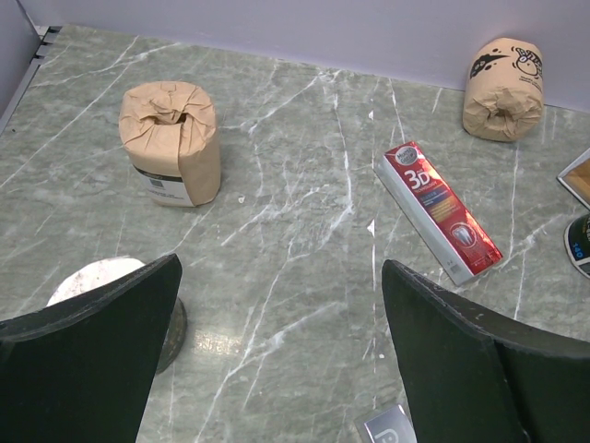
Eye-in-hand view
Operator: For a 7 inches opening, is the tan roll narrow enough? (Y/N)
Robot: Y
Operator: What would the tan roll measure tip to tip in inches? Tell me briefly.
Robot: The true length of the tan roll, not its pixel size, is 5.6 inches.
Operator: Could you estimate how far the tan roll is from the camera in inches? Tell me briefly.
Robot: The distance between the lens and the tan roll is 14.2 inches.
